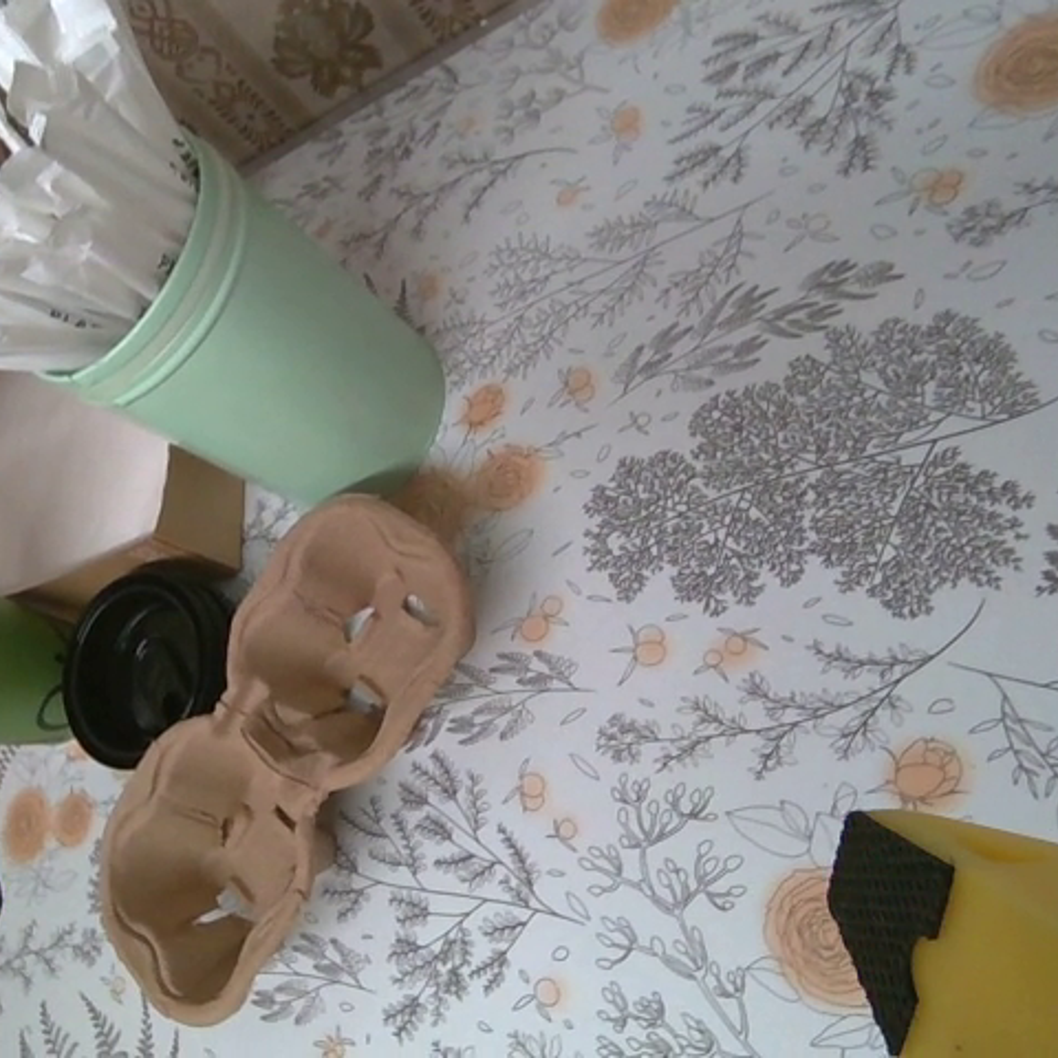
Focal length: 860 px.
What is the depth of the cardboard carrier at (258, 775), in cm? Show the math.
Actual size: about 21.5 cm
Edge pixels: (133, 978), (417, 521)
Size in the image = sqrt((417 - 133)^2 + (978 - 521)^2) = 538 px
Distance = focal length * actual size / size in the image = 860 * 21.5 / 538 = 34.4 cm
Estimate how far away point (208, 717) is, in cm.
36.6
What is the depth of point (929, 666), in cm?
26.4
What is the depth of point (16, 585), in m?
0.468
